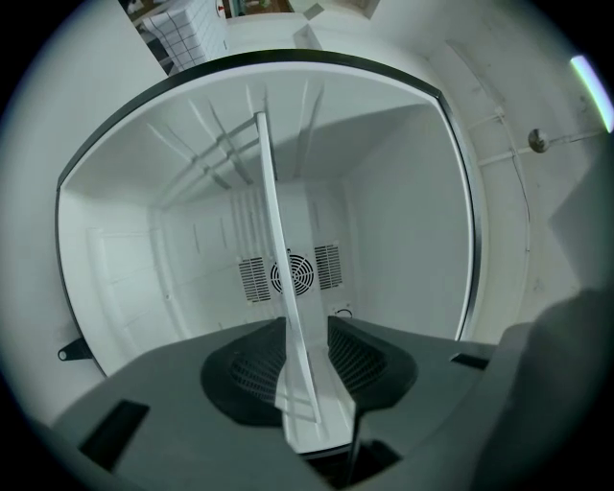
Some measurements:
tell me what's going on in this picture a dark gripper is pointed into an empty white compartment with a thin upright panel down the middle and vents at the back.
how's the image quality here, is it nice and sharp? it's a bit soft and grainy, with dark corners from the fisheye lens.
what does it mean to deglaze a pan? loosening browned bits with liquid
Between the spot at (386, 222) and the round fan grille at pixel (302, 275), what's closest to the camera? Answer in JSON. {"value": "spot at (386, 222)"}
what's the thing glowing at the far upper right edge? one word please light
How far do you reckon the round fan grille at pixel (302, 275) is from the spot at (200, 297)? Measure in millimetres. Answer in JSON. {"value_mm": 220}
